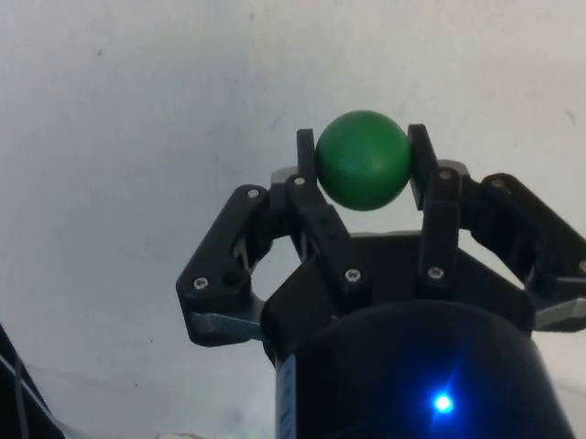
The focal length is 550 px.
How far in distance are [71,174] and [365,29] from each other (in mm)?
266

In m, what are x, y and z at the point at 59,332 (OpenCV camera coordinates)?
(-0.252, 0.111, 0.603)

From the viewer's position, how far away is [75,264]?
53.7 cm

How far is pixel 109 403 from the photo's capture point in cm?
68.9

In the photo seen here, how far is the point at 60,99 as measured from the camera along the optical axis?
1.398ft

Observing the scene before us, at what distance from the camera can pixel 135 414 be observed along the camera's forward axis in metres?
0.704

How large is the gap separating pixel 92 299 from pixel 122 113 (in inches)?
8.72

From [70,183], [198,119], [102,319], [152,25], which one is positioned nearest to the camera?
[152,25]

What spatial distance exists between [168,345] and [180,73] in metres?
0.321

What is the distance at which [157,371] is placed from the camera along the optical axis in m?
0.646

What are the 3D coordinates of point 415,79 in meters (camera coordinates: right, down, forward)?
(0.089, -0.111, 0.413)

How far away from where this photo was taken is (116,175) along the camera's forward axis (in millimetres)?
470

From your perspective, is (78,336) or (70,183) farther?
(78,336)

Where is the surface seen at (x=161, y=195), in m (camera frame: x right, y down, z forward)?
(-0.115, -0.030, 0.483)

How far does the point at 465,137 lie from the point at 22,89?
342 millimetres

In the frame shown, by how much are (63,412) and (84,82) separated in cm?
46.0

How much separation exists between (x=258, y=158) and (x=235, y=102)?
2.05 inches

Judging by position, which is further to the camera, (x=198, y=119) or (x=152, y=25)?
(x=198, y=119)

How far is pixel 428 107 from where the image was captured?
1.404 ft

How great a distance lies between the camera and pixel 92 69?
41.1 cm

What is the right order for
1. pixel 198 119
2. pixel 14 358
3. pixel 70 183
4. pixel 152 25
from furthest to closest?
pixel 14 358 > pixel 70 183 > pixel 198 119 > pixel 152 25

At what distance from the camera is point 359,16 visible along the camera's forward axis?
0.384m
